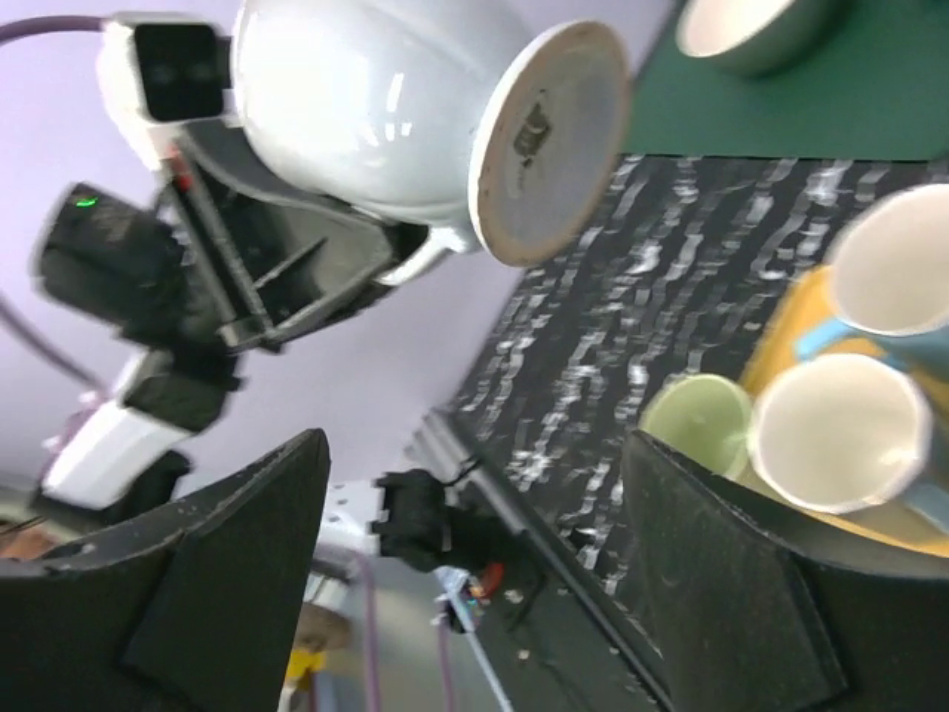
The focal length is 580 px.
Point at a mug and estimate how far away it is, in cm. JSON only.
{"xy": [845, 436], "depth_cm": 28.2}
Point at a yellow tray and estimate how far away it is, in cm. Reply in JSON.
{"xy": [894, 525], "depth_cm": 27.4}
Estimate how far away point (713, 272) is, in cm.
54.3
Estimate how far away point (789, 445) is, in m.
0.30
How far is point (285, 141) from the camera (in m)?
0.17
